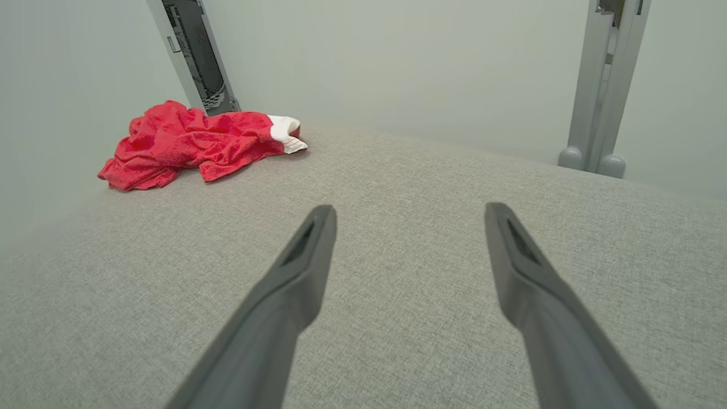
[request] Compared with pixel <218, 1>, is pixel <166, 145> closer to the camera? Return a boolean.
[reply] True
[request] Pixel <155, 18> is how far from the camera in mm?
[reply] ~801 mm
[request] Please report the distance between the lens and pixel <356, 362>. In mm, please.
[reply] ~233 mm
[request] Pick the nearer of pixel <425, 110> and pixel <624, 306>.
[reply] Pixel <624, 306>
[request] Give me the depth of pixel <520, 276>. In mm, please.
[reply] ~80 mm
